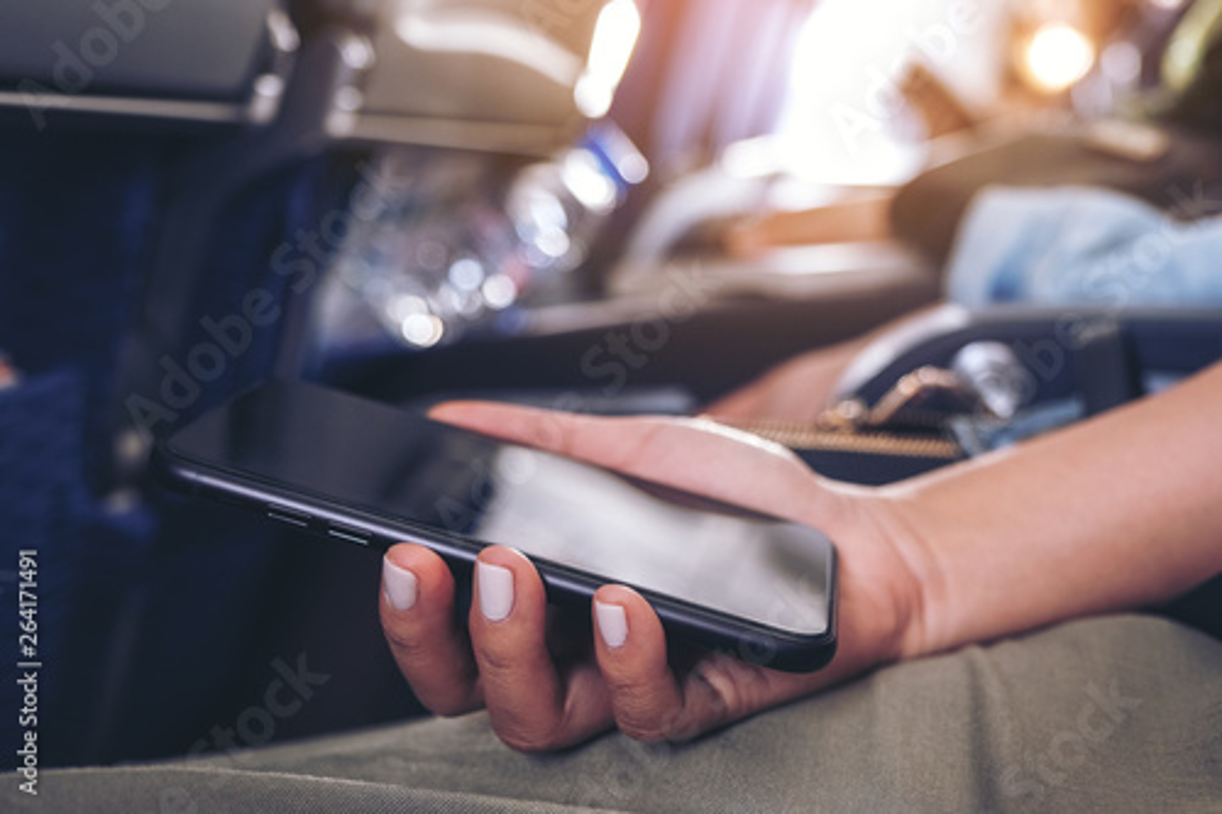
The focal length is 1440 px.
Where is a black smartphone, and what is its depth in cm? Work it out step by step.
Position in the image: (514, 509)
Edge pixels: (186, 426), (832, 602)
Span in the image = sqrt((832 - 186)**2 + (602 - 426)**2) = 670 px
Physical span ~ 13.3 cm
Depth = focal length * physical span / span in the image = 1440 * 13.3 / 670 = 28.6 cm
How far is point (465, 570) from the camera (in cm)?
26.9
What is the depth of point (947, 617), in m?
0.311
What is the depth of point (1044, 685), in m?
0.284
